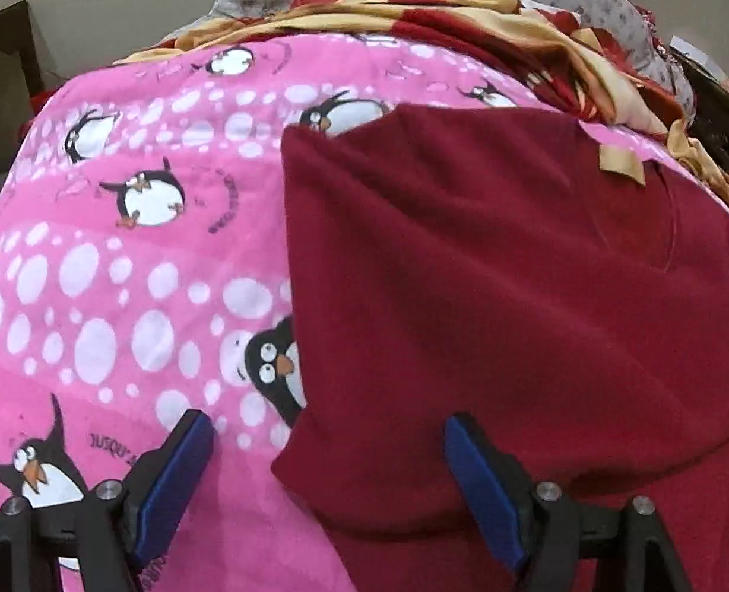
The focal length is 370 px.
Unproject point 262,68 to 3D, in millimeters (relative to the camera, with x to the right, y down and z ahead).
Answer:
(-63, -154, 202)

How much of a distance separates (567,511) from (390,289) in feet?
0.300

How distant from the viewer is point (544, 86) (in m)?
0.248

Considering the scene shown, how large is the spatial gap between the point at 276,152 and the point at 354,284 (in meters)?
0.100

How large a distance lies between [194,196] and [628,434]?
0.218 meters

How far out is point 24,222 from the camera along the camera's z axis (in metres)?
0.120

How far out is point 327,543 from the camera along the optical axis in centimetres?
9.4

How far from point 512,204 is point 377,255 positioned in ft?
0.294

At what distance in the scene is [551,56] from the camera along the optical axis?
0.247m

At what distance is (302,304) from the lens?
0.409 feet

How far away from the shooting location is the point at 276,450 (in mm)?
109

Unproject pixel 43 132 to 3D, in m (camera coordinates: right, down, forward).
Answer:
(-0.260, -0.145, 0.191)

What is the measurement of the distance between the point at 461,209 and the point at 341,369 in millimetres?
87

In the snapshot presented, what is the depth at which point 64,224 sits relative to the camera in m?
0.123

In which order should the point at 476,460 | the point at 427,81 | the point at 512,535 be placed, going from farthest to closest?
the point at 427,81
the point at 476,460
the point at 512,535

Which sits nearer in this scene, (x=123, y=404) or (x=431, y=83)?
(x=123, y=404)

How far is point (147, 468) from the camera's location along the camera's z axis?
0.072 m

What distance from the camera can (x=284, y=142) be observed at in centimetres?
14.7

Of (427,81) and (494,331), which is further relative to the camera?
(427,81)

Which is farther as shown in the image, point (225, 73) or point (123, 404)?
point (225, 73)

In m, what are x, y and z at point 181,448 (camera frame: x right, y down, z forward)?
(-0.049, 0.041, 0.083)

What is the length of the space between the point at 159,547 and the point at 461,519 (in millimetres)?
87

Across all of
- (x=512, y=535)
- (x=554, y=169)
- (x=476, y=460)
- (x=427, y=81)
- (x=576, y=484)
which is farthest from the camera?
(x=427, y=81)
